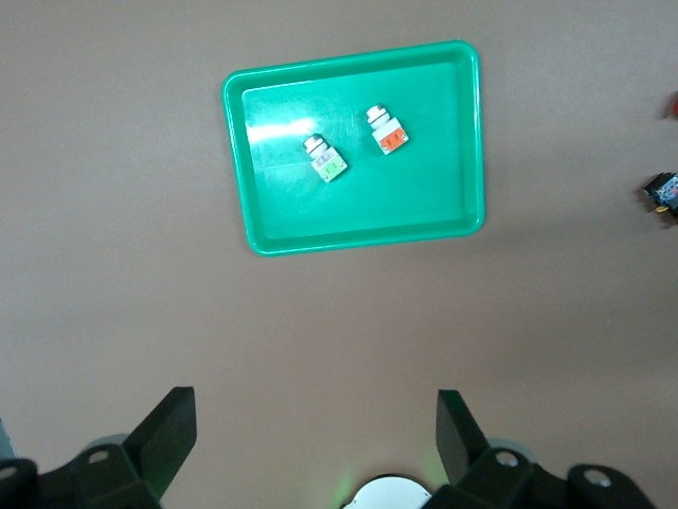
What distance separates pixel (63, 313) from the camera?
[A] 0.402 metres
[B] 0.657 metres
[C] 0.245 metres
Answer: [B] 0.657 metres
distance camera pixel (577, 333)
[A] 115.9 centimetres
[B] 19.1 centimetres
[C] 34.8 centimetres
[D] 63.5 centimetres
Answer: [D] 63.5 centimetres
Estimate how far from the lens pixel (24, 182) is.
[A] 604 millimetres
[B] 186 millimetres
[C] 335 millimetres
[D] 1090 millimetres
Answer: [A] 604 millimetres
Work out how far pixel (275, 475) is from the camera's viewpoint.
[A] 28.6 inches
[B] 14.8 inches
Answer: [A] 28.6 inches
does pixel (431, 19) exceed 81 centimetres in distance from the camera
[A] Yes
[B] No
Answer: [B] No
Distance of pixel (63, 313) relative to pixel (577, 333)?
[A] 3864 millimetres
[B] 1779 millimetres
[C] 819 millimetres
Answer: [C] 819 millimetres
